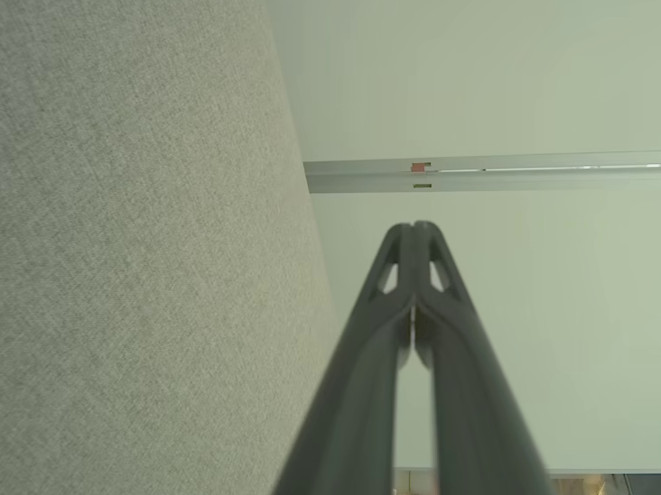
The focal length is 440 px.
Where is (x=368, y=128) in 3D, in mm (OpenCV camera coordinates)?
(64, -199, 722)

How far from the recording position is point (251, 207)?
33.5 centimetres

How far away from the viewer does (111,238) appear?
0.210 meters

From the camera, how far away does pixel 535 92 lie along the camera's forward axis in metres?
0.613

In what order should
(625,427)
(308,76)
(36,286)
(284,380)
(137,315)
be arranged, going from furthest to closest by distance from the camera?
(625,427) → (308,76) → (284,380) → (137,315) → (36,286)

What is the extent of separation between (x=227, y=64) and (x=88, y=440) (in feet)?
0.741

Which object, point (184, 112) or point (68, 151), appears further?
point (184, 112)

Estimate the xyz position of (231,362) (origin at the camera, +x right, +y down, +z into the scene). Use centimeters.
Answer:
(-6.5, 7.7, 31.3)

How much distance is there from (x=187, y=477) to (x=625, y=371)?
3.045 feet

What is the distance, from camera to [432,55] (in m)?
0.627

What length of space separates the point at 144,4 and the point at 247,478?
0.313 metres

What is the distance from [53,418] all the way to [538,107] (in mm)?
668

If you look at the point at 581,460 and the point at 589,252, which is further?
the point at 581,460

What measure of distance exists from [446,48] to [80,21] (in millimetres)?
549

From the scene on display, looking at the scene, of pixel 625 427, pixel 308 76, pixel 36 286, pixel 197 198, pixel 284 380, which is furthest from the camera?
pixel 625 427

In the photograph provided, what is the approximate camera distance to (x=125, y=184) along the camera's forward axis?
0.216m

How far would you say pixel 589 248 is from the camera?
2.397ft

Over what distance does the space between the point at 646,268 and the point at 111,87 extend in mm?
849

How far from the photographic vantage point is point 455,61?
62.2 cm

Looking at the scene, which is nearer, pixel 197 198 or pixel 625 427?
pixel 197 198

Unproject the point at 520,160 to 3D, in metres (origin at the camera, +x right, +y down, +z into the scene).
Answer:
(0.314, -0.143, 0.685)

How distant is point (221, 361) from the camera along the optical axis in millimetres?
300

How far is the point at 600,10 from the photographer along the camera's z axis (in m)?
0.520
